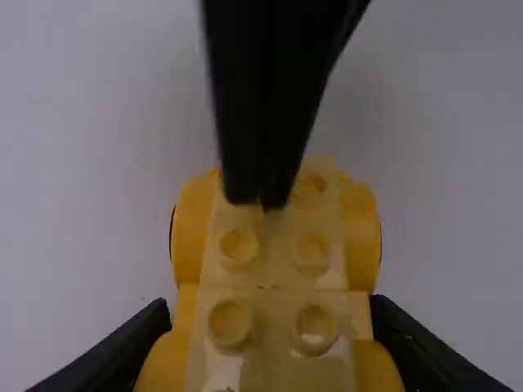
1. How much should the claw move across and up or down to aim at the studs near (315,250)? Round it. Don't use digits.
Right one centimetre, up three centimetres
